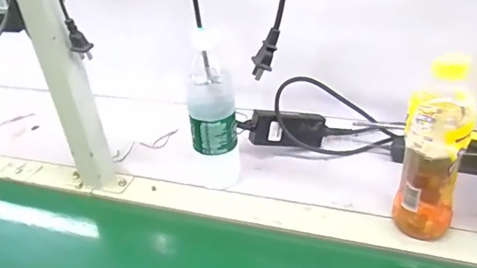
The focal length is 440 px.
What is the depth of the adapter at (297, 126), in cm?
68.9
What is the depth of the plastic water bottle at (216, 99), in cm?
60.9
